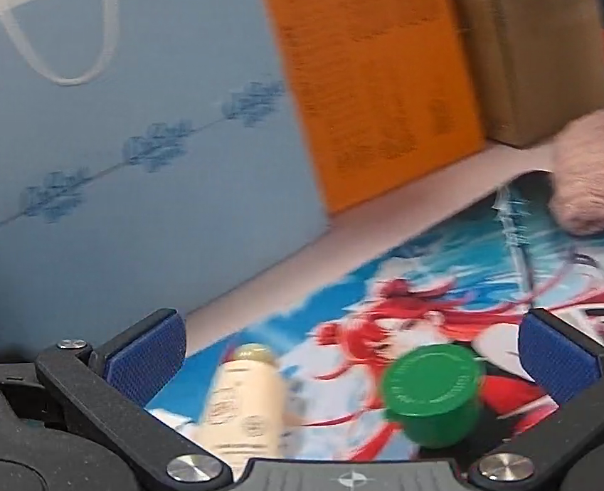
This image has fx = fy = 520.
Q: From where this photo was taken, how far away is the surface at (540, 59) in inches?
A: 19.4 in
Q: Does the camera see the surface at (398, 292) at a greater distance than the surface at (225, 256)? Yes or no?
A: no
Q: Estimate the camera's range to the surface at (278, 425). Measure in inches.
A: 10.9 in
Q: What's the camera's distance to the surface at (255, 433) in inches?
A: 10.4 in
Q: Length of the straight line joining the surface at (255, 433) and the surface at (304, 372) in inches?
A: 3.0 in
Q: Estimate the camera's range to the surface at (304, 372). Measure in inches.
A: 13.2 in
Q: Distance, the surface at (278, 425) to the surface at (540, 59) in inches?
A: 17.6 in
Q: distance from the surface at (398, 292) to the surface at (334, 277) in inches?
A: 2.6 in
